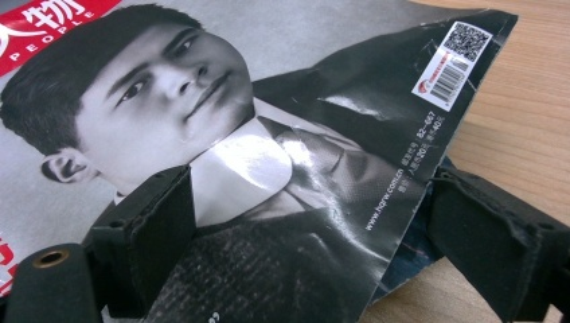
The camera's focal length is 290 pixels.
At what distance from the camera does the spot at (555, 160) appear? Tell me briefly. Roughly 0.138 m.
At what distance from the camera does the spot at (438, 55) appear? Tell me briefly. Roughly 0.112 m.
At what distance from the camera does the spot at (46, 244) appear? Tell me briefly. Roughly 0.096 m.
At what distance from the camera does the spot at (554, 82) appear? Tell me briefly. Roughly 0.157 m.
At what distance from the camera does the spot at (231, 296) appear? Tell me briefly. Roughly 0.075 m.
